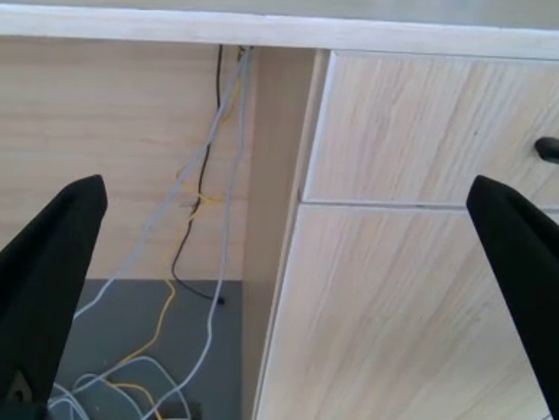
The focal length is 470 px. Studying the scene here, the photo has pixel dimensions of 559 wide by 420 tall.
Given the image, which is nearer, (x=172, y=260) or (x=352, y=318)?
(x=352, y=318)

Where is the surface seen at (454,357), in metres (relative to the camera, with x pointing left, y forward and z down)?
(-0.223, 0.625, 0.191)

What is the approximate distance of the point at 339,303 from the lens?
507mm

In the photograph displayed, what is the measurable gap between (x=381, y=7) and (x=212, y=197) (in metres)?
0.747

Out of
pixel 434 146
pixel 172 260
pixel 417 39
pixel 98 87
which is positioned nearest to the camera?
pixel 417 39

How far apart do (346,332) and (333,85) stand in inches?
12.94

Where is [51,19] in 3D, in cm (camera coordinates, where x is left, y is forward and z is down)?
(13.4, 27.1, -11.1)

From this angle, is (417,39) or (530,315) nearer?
(530,315)

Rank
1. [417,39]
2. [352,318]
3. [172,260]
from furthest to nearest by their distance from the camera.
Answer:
[172,260], [352,318], [417,39]

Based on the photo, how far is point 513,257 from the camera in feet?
0.367

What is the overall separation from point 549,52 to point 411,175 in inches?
4.90

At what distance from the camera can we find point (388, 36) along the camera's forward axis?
11.19 inches

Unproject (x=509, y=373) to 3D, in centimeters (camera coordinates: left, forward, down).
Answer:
(-31.7, 67.7, 22.7)

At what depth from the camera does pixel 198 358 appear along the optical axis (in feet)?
3.579

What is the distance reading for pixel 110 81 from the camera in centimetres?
78.8

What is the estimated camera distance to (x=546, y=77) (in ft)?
1.037

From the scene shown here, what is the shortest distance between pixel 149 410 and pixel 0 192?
0.564 meters

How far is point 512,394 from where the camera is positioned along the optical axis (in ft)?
2.446

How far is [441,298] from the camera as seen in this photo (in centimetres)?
52.1

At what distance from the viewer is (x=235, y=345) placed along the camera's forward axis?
113.3 cm

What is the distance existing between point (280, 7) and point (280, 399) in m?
0.545

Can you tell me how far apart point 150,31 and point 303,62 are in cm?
10.6
